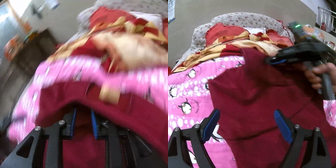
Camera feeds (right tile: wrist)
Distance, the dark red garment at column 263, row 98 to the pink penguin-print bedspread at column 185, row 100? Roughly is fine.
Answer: 24 centimetres
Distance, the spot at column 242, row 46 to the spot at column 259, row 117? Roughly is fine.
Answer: 32 centimetres
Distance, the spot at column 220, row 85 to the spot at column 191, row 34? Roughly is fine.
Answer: 117 centimetres
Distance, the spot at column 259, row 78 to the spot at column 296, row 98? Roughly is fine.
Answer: 14 centimetres
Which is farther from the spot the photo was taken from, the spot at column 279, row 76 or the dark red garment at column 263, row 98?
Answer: the spot at column 279, row 76
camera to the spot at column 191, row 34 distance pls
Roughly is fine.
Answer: 71 centimetres
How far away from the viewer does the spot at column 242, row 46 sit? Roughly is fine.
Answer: 35 centimetres
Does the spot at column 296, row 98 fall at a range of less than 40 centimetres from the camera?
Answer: yes
